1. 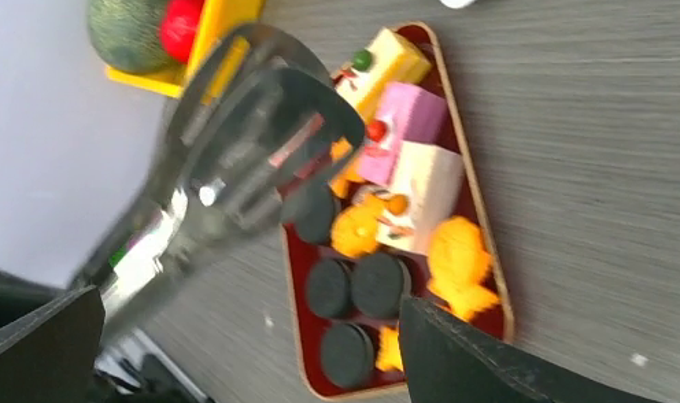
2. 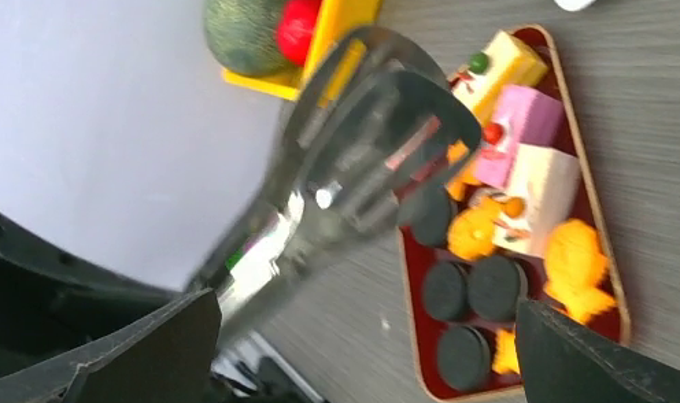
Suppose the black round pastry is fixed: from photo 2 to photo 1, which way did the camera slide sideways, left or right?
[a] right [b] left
a
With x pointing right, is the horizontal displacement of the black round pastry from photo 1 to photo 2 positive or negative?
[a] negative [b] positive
b
